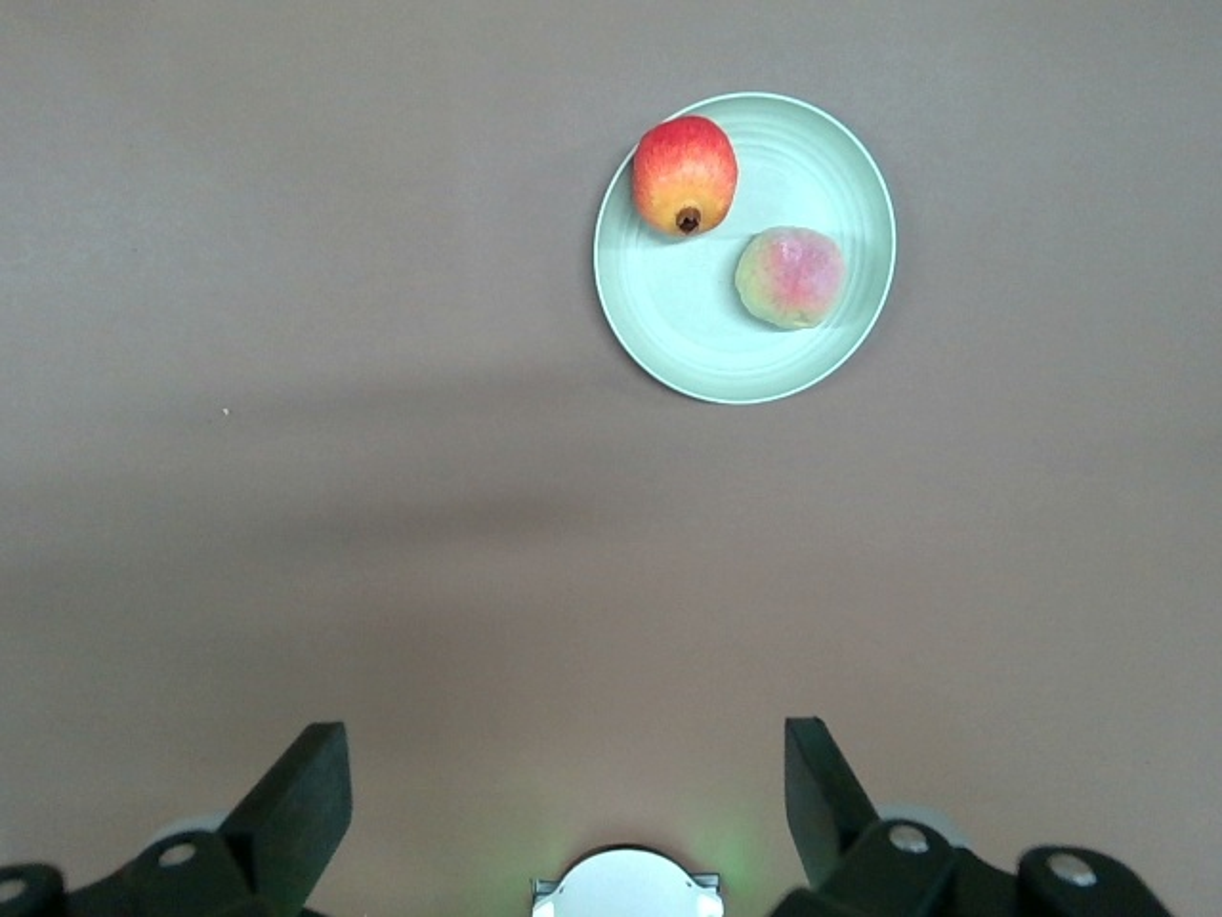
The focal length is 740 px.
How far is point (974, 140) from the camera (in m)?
0.540
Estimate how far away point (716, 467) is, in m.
0.610
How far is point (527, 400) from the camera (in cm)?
59.9
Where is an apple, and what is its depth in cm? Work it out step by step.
Pixel: (684, 163)
Edges: (685, 117), (685, 235)
Size in pixels = 235 - 117 = 118 px
True size ≈ 7.7 cm
Distance from the camera = focal length * true size / size in pixels = 740 * 7.7 / 118 = 48.3 cm
